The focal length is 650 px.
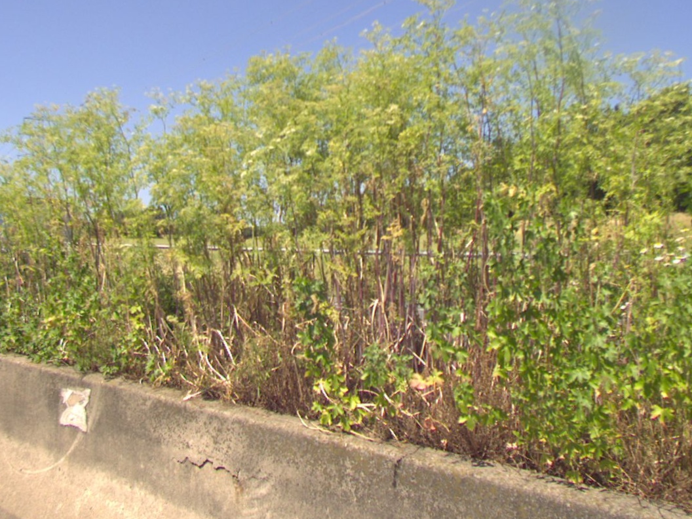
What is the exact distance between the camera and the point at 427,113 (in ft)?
8.49

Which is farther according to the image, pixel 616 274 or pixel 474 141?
pixel 474 141

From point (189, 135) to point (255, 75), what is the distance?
0.71 m

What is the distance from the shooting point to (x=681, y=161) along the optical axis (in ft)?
7.79

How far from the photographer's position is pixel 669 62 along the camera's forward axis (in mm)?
2328

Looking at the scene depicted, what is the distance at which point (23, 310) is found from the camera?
467cm

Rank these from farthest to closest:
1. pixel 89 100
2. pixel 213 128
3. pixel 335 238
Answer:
pixel 89 100, pixel 213 128, pixel 335 238

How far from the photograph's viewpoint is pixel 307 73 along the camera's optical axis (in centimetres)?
383

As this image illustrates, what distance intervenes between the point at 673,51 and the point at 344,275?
4.82 ft

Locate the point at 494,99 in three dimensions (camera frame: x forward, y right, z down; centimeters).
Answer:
(312, 69, -73)

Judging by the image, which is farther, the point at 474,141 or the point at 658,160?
the point at 474,141

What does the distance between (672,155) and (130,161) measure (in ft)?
9.43

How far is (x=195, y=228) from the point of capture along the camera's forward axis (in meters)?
3.14

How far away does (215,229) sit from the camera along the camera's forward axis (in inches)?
122

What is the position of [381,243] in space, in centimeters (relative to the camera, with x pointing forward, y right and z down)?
(311, 16, -8)

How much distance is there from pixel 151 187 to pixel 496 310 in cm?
211

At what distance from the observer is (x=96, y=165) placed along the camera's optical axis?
373 centimetres

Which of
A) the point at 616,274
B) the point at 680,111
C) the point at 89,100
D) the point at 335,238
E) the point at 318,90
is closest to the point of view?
the point at 616,274

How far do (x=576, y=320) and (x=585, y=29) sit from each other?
1.55 meters

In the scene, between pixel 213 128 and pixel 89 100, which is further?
pixel 89 100

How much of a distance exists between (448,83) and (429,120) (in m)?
0.51

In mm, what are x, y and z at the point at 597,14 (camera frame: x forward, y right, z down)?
(2139, 798, -760)

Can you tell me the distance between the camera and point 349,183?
272 centimetres
